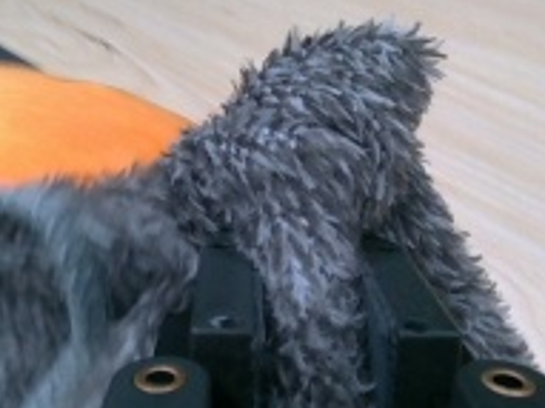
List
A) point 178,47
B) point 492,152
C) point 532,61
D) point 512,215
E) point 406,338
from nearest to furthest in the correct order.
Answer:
point 406,338
point 512,215
point 492,152
point 532,61
point 178,47

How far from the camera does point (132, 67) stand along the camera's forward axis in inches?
15.58

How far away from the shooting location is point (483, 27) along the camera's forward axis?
383 millimetres

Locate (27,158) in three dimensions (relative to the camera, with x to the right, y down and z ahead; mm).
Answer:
(-44, -8, 109)

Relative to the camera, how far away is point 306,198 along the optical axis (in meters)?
0.09

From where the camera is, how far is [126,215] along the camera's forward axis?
0.09 metres

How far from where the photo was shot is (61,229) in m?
0.09

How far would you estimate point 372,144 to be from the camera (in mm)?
96

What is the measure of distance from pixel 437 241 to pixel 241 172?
0.04m

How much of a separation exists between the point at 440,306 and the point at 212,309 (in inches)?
1.12

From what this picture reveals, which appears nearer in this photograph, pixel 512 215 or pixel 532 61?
pixel 512 215

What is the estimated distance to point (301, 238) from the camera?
0.286 feet

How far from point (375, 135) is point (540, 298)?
16.7 cm

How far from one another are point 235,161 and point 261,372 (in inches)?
1.22

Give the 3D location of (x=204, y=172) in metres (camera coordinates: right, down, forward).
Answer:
(-0.010, -0.005, 0.092)

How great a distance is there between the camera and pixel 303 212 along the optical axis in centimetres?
9.0

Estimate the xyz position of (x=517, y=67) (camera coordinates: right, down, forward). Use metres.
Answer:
(0.133, -0.074, 0.348)

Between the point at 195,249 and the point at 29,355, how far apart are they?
0.03m

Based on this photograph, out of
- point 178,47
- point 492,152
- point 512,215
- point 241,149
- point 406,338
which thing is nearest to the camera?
point 406,338

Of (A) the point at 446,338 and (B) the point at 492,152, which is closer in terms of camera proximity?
(A) the point at 446,338

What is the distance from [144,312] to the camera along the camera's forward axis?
0.290 ft

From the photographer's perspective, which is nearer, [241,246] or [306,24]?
[241,246]

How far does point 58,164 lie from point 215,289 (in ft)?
0.15
